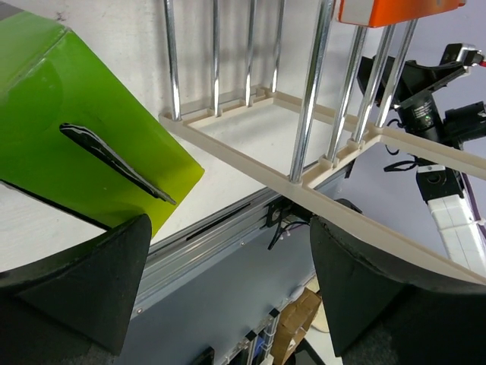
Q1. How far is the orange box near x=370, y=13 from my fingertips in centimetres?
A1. 14.0

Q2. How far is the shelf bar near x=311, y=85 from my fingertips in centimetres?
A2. 11.4

